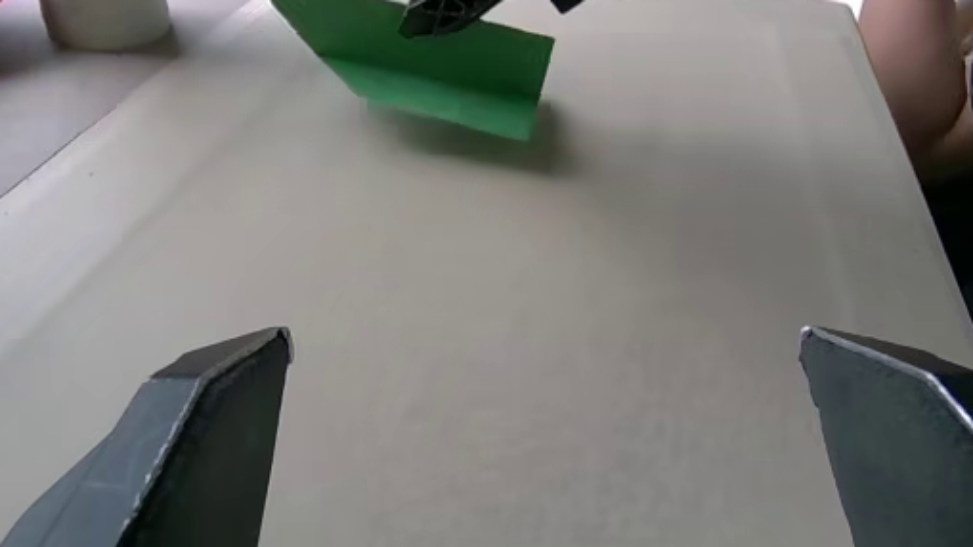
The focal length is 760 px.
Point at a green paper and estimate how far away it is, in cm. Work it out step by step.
Pixel: (478, 77)
Opposite edges: (297, 32), (540, 90)
Size in pixels = sqrt((540 - 297)**2 + (90 - 32)**2) = 250 px
Physical size ~ 12.1 cm
Depth = focal length * physical size / size in pixels = 760 * 12.1 / 250 = 36.8 cm
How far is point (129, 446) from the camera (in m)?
0.07
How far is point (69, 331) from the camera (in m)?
0.25
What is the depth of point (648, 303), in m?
0.29
